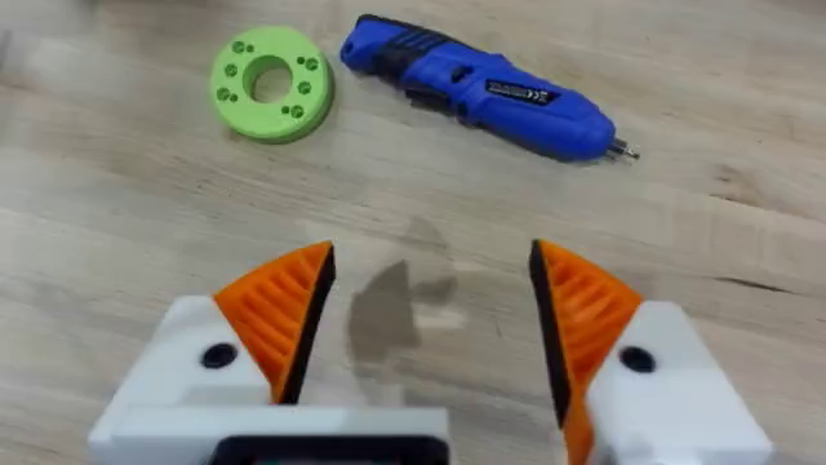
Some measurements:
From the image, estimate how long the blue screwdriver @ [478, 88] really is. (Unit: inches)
It's 9 inches long.
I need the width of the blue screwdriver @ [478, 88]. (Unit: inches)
I'd put it at 2 inches.
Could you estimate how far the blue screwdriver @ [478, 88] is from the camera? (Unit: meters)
Maybe 0.33 meters.
